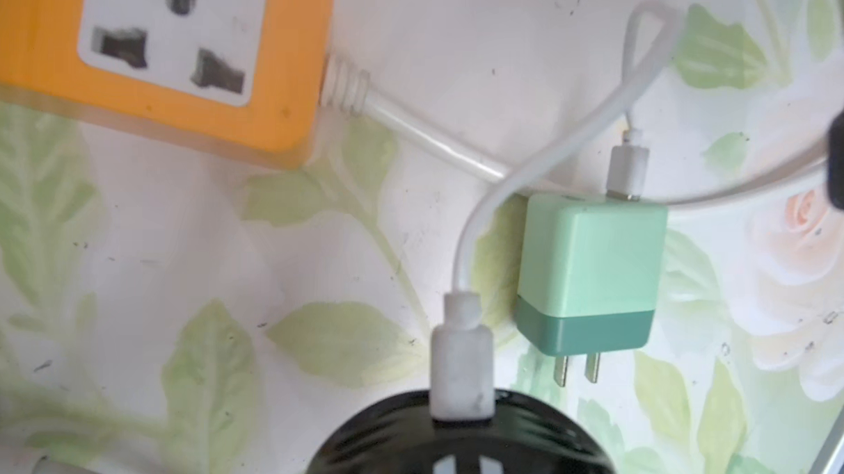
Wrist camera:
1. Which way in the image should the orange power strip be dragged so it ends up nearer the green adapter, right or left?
right
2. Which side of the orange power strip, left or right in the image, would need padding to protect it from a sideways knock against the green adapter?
right
